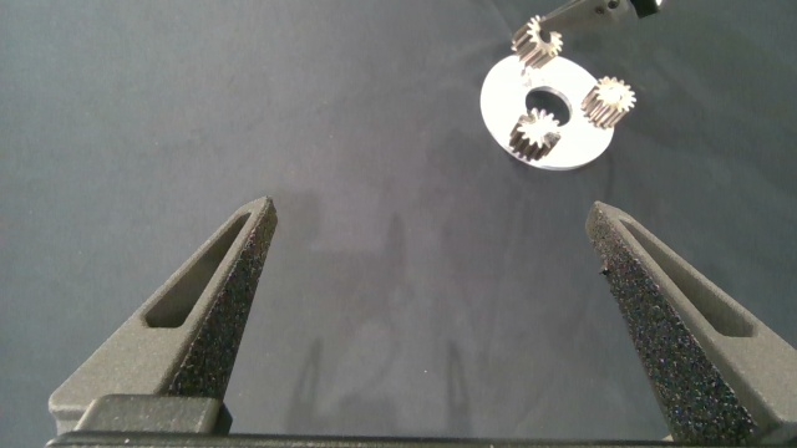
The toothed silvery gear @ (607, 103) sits 22.7 centimetres from the camera.
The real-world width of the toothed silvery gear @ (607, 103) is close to 2.2 centimetres.
